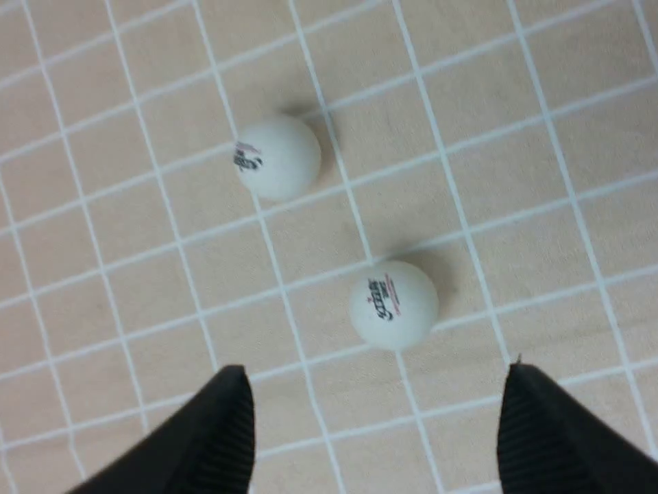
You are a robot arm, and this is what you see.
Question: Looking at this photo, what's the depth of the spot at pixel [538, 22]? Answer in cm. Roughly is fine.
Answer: approx. 27 cm

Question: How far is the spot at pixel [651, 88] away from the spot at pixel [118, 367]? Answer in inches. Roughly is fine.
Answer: approx. 11 in

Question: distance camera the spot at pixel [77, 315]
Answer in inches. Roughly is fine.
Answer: approx. 14 in

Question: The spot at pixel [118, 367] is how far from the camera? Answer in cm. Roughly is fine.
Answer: approx. 34 cm

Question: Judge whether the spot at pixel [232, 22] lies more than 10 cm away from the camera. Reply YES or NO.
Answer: YES

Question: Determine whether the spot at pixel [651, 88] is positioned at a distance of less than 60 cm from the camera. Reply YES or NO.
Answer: YES

